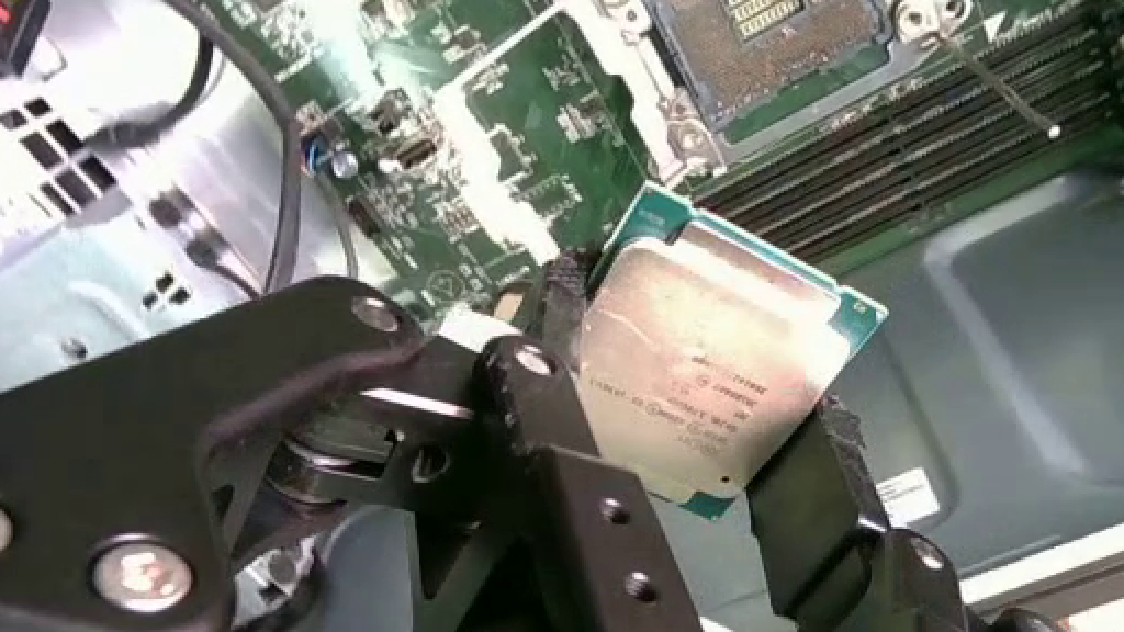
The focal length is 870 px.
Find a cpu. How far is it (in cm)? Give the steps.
Location: (710, 365)
Opposite edges: (588, 300), (804, 418)
Size in pixels = √((804 − 588)² + (418 − 300)²) = 246 px
Physical size ≈ 4.2 cm
Depth = focal length × physical size ÷ size in pixels = 870 × 4.2 ÷ 246 = 14.9 cm
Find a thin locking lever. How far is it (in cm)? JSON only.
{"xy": [1008, 86], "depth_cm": 25.5}
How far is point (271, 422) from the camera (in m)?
0.088
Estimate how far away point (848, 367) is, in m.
0.257
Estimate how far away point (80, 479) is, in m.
0.067
